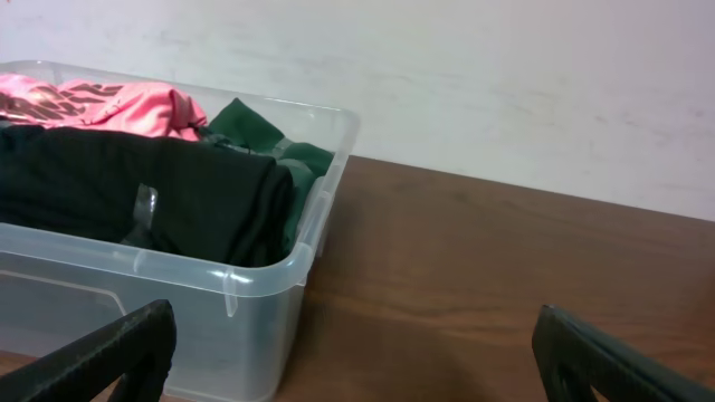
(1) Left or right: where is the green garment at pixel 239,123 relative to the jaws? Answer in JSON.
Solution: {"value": "left"}
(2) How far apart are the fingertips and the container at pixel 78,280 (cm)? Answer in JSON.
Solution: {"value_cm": 17.4}
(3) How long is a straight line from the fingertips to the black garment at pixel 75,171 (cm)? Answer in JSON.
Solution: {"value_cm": 23.0}
